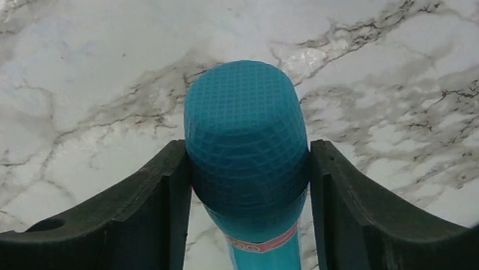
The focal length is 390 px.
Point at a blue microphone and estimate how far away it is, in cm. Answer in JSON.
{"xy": [244, 131], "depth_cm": 11.9}
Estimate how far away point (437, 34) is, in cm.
27.4
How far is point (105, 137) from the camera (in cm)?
26.7
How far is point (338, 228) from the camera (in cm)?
8.8
